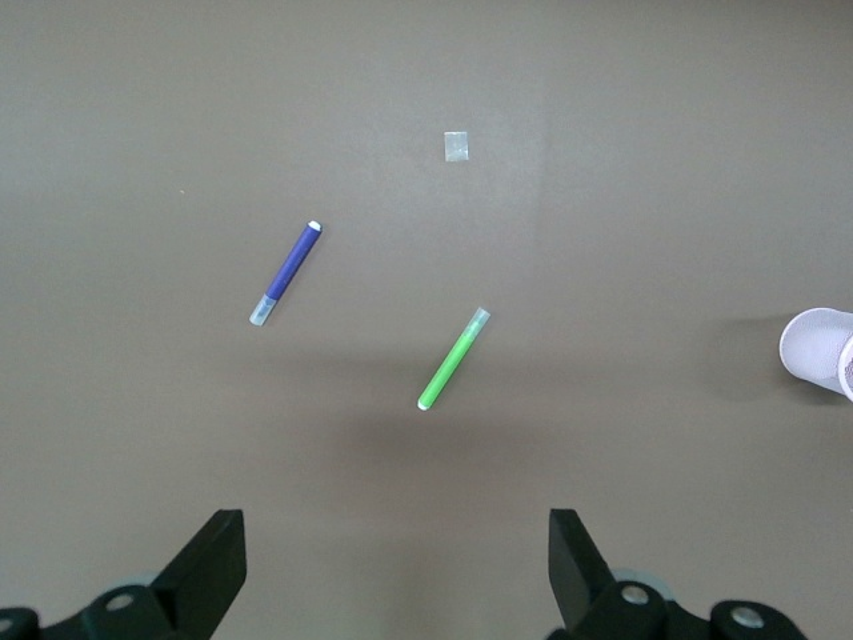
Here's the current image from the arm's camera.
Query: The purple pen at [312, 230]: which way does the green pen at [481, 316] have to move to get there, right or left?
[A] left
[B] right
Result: [A]
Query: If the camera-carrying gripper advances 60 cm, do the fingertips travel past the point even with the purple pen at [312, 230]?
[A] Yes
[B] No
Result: [A]
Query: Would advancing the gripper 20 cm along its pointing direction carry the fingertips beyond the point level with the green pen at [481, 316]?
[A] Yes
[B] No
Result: [B]
